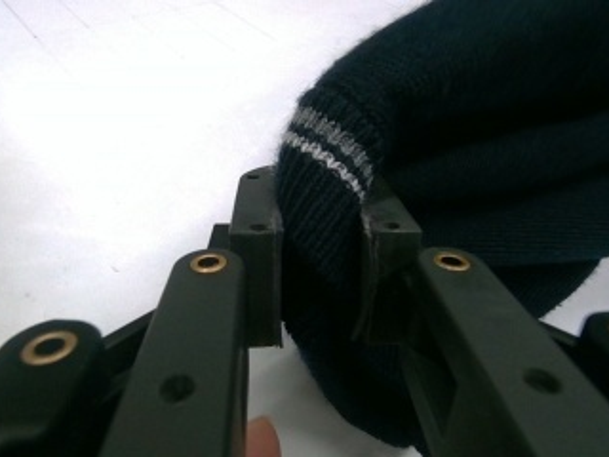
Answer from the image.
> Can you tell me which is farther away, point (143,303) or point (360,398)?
point (143,303)
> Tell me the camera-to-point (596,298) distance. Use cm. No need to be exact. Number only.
16
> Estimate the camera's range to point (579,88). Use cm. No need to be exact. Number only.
12
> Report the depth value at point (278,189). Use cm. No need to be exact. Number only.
9
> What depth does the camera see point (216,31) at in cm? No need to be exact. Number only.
26
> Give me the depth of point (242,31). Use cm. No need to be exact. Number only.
26
